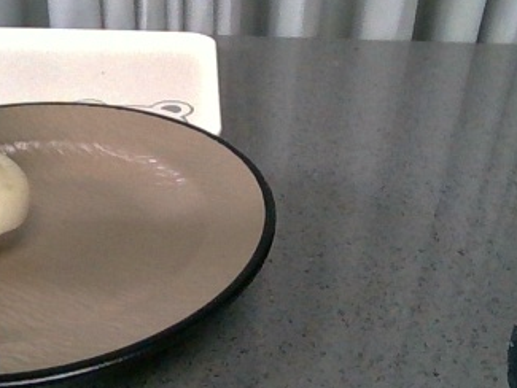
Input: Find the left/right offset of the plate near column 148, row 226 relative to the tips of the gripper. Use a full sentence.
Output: In the left-right direction, the plate near column 148, row 226 is displaced from the claw by 2.8 cm left.
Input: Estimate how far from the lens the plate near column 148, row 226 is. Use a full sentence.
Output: The plate near column 148, row 226 appears at a camera distance of 31.9 cm.
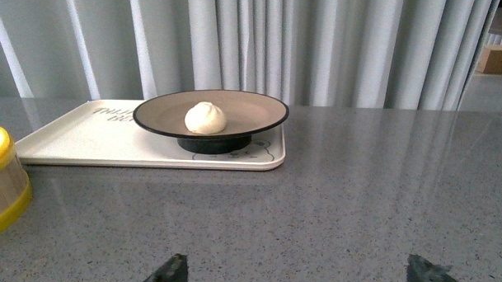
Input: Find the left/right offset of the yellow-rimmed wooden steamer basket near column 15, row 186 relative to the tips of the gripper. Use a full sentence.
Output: In the left-right direction, the yellow-rimmed wooden steamer basket near column 15, row 186 is displaced from the claw by 26.0 cm left.
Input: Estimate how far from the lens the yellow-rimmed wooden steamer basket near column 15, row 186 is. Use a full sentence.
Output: The yellow-rimmed wooden steamer basket near column 15, row 186 appears at a camera distance of 32.8 cm.
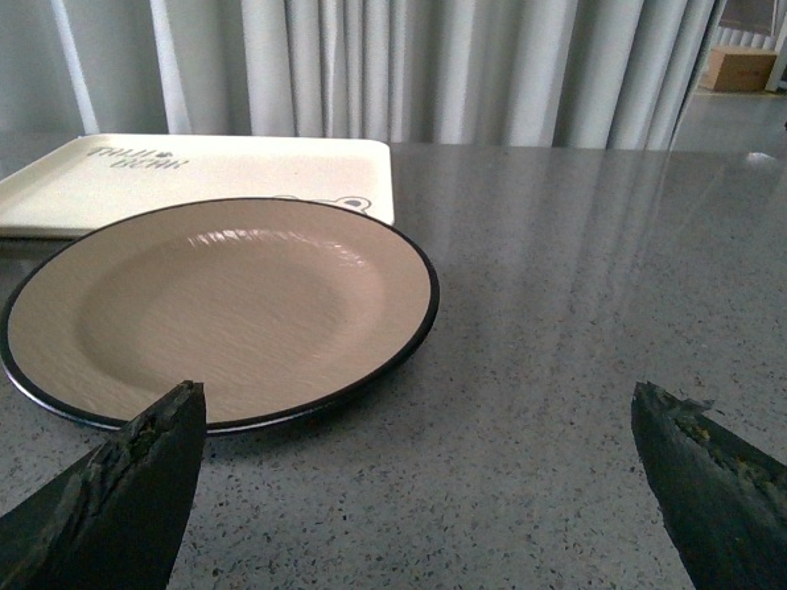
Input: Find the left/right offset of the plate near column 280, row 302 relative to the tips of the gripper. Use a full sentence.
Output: In the left-right direction, the plate near column 280, row 302 is displaced from the claw by 6.0 cm left.
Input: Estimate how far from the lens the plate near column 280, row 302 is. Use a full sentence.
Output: The plate near column 280, row 302 appears at a camera distance of 32.3 cm.
